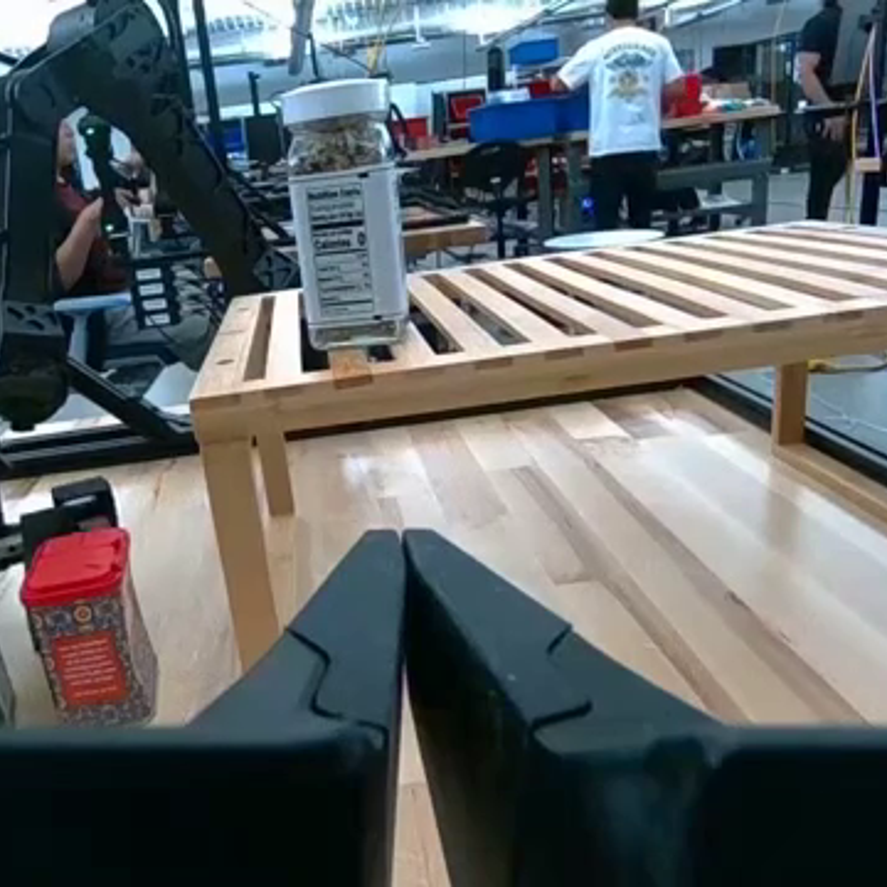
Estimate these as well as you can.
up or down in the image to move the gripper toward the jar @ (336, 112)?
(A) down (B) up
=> (B)
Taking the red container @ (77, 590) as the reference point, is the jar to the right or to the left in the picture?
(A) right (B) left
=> (A)
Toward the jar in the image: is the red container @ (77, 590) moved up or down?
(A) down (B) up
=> (B)
